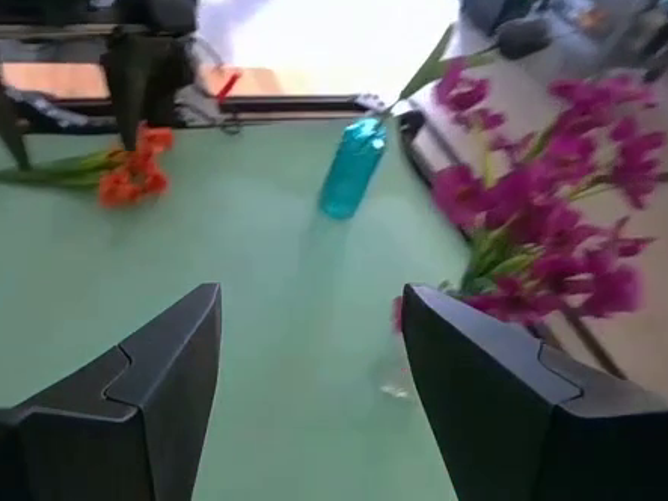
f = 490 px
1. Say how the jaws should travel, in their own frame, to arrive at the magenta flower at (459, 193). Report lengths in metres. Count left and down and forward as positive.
[-0.095, 0.028, 0.179]
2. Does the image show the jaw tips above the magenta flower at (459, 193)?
no
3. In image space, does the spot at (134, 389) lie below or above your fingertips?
below
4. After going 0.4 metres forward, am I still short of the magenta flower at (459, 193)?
no
